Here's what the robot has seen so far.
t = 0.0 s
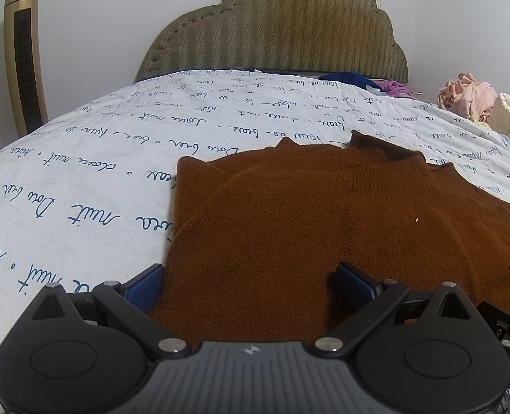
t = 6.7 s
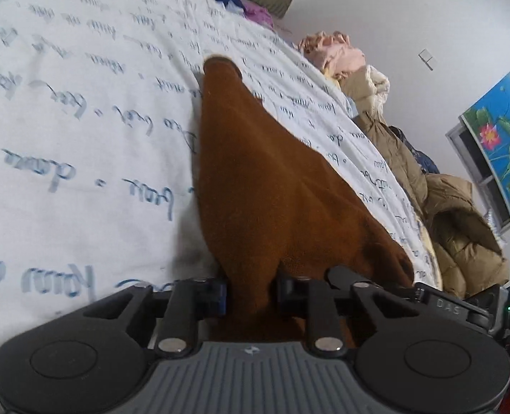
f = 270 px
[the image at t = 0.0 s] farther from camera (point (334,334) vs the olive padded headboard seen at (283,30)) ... The olive padded headboard seen at (283,30)
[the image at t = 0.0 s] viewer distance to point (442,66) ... 155.8 centimeters
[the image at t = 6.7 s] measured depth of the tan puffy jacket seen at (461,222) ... 53.9 centimeters
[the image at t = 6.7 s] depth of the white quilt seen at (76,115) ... 14.5 centimeters
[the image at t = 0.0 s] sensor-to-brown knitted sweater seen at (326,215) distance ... 18.0 centimeters
